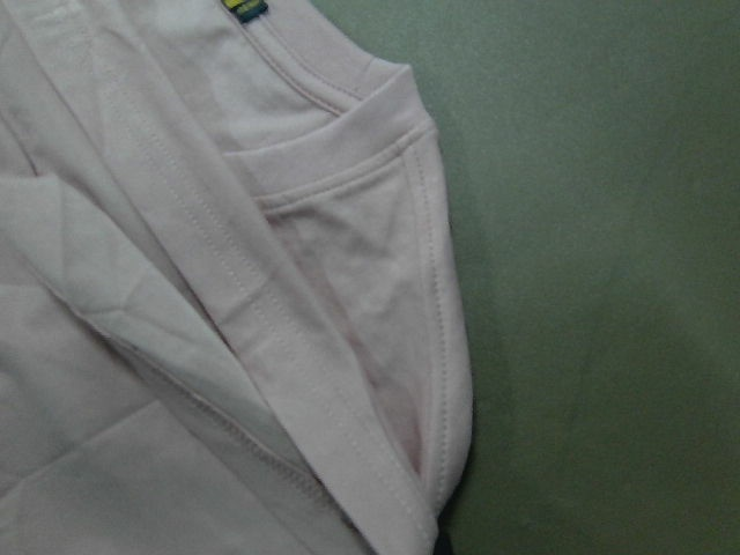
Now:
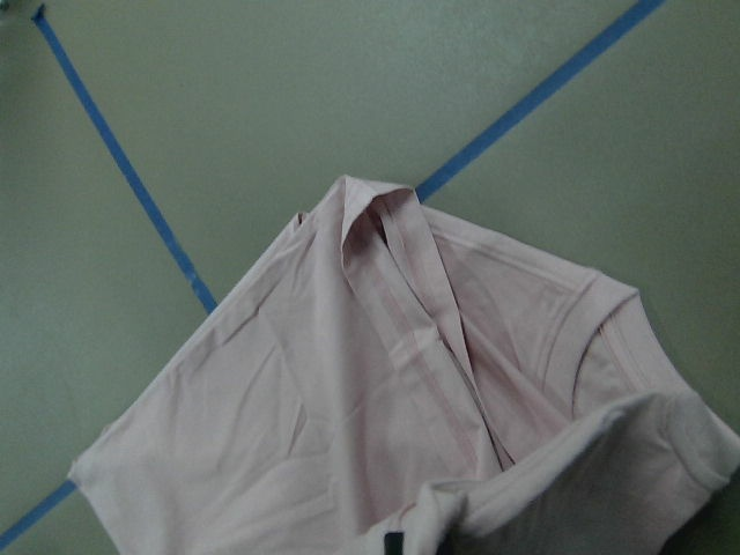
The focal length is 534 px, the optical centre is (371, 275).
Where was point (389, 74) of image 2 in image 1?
out of view
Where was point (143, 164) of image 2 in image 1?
out of view
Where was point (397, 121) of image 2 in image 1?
out of view
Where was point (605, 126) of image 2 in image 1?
out of view
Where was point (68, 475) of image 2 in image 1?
out of view
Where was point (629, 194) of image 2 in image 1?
out of view
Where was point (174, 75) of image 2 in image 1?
out of view
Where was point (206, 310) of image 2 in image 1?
out of view
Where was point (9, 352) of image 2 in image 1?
out of view
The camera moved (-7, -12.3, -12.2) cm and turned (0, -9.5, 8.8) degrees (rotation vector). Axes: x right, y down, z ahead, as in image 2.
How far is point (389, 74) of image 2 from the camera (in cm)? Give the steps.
Match in image 1: out of view, so can't triangulate
Depth by eye ≈ 34.2 cm
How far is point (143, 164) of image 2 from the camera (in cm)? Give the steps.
Match in image 1: out of view, so can't triangulate
Depth by eye ≈ 40.0 cm
